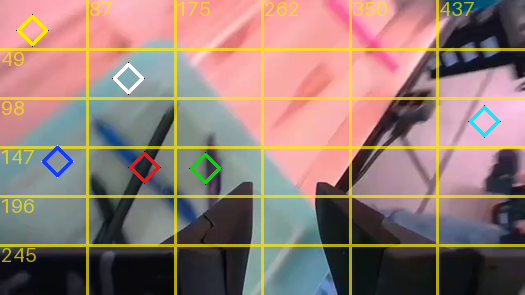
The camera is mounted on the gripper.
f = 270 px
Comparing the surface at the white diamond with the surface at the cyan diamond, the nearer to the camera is the surface at the white diamond.
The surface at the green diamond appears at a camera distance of 267 mm.
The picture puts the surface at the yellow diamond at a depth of 198 mm.
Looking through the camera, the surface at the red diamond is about 233 mm away.
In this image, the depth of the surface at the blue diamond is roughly 206 mm.
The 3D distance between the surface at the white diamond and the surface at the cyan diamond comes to 3558 mm.
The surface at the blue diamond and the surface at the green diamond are 120 mm apart.
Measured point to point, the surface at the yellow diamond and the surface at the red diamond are 131 mm apart.
